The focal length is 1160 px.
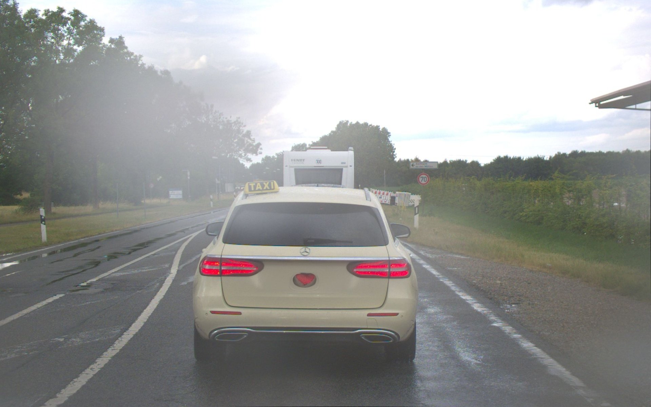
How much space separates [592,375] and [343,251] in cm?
227

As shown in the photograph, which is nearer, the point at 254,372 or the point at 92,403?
the point at 92,403

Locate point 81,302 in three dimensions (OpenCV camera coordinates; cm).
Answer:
(-311, 131, 1496)

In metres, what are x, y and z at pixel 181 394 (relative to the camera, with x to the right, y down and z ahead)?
(-1.02, 1.40, 8.41)

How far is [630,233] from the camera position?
97.0 ft

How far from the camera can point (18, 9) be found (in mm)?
60349

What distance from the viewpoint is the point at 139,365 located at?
9.61 meters

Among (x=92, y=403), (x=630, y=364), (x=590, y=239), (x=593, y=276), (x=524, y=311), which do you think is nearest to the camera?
(x=92, y=403)

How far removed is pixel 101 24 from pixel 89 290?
56.5 m

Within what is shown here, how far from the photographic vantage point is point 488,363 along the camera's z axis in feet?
32.4

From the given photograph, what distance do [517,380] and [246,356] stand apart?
2.11m

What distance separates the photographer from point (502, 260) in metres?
23.2

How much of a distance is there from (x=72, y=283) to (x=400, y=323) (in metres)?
10.3

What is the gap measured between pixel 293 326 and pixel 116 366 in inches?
77.3

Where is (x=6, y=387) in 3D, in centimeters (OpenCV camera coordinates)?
(-234, 138, 857)

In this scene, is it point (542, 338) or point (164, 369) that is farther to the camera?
point (542, 338)

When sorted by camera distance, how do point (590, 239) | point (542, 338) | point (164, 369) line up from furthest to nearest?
point (590, 239)
point (542, 338)
point (164, 369)

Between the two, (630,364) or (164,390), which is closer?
(164,390)

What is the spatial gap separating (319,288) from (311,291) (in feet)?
0.24

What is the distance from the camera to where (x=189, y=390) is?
850 cm

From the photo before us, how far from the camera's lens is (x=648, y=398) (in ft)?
27.9

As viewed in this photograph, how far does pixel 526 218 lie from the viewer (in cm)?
4485

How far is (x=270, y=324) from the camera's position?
8.60m
